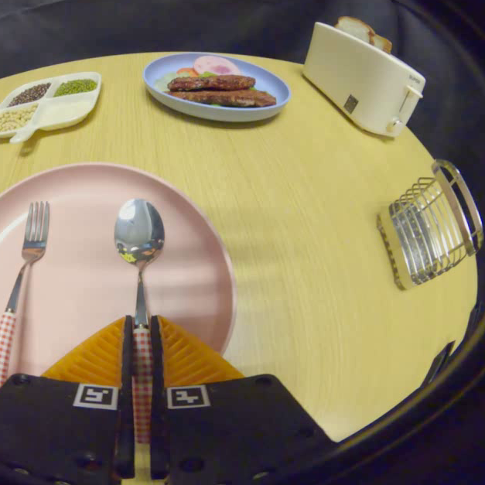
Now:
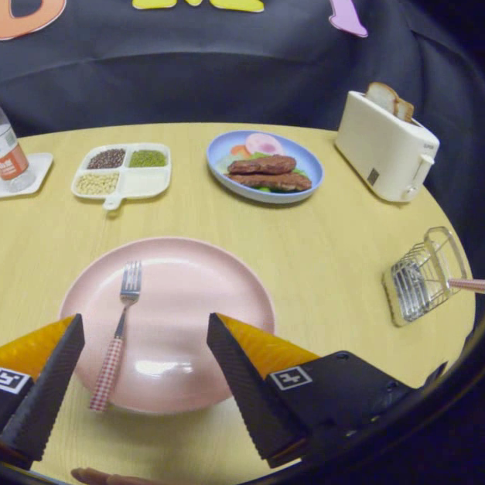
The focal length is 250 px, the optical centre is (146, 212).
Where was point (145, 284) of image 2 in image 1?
[55, 231]
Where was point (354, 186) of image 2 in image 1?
[329, 112]
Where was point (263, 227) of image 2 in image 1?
[215, 150]
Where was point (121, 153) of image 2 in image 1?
[46, 87]
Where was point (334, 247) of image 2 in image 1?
[313, 176]
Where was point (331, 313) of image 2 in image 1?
[320, 264]
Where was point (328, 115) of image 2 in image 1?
[294, 53]
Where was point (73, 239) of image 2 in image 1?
out of view
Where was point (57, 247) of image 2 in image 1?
out of view
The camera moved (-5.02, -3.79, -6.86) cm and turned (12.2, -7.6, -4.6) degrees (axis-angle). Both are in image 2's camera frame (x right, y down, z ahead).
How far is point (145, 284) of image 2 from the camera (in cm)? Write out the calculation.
Match in image 1: (55, 231)
Lens distortion: too large to triangulate
Depth by eye ≈ 25.9 cm
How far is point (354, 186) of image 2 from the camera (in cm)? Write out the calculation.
Match in image 1: (329, 112)
Lens distortion: too large to triangulate
Depth by eye ≈ 35.3 cm
